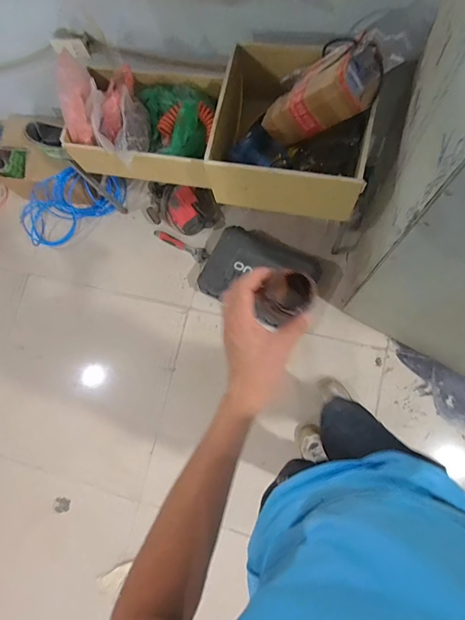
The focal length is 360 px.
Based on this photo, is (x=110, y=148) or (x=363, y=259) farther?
(x=363, y=259)

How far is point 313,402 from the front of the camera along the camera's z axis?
1387 mm

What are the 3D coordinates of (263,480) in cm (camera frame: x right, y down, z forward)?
(11.6, 62.9, 133.4)

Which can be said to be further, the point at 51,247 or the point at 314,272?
the point at 51,247

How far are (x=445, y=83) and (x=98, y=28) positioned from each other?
100.4cm

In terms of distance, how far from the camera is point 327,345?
1407mm

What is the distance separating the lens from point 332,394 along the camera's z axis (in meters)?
1.324

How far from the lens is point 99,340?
61.53 inches

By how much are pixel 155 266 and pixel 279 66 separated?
2.987 feet

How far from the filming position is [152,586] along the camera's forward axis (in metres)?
0.337

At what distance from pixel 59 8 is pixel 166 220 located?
2.419ft

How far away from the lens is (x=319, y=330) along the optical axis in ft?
4.640

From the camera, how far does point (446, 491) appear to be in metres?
0.506

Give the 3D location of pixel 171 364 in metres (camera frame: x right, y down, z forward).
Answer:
(-0.252, 0.224, 1.495)

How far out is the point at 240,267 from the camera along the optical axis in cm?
141.5

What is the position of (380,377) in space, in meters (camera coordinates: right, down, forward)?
(0.562, 0.257, 1.372)

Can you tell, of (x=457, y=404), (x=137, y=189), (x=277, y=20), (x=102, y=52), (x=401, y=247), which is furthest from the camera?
(x=137, y=189)

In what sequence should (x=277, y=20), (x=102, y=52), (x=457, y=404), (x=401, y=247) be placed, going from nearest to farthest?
(x=401, y=247), (x=277, y=20), (x=102, y=52), (x=457, y=404)

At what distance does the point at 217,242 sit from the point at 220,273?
142 millimetres

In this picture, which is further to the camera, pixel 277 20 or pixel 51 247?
pixel 51 247

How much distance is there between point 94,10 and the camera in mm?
1036

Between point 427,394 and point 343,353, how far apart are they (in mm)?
332

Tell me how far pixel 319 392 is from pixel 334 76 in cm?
102.2
